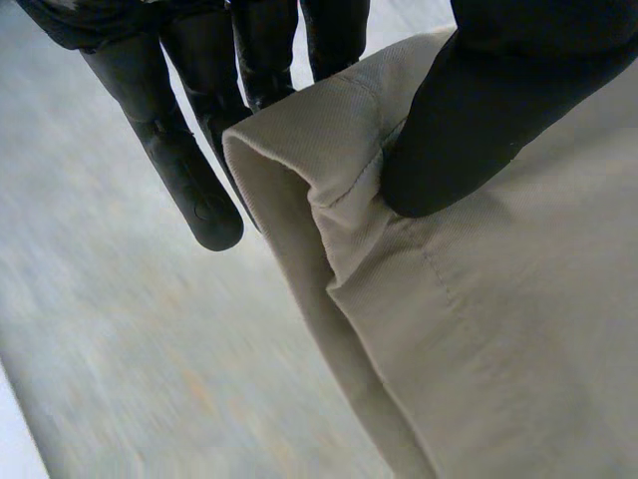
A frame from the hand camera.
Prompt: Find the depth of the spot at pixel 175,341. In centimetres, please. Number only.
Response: 61.2

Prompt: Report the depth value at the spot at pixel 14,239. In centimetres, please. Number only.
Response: 72.1

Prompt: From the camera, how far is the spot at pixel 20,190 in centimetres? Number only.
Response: 76.1

